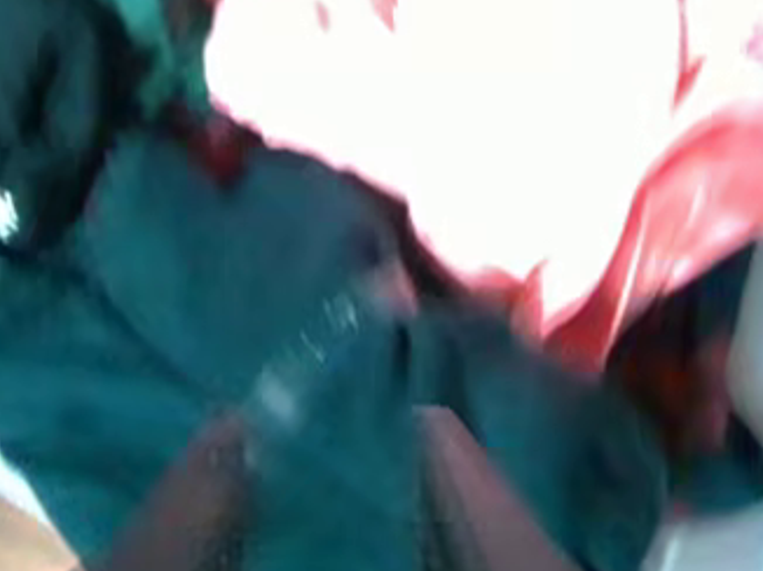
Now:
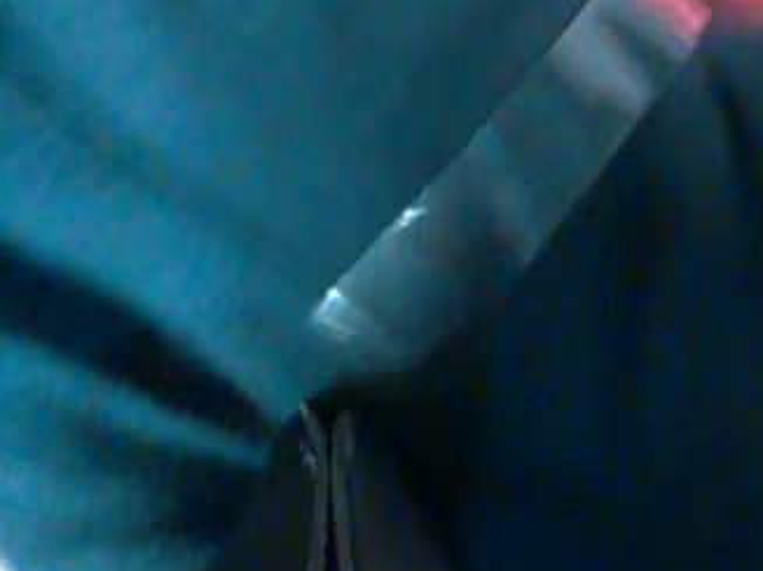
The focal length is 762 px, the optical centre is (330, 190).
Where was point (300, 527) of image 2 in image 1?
on the gripper
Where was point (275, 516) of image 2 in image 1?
on the gripper
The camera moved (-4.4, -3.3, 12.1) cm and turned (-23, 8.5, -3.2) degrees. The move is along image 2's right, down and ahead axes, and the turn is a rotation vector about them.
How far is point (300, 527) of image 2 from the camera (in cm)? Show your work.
Same point in image 1: it moves with the camera, so can't triangulate
Depth by eye: about 6.5 cm
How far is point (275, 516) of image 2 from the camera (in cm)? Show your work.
Same point in image 1: it moves with the camera, so can't triangulate
Depth by eye: about 6.6 cm
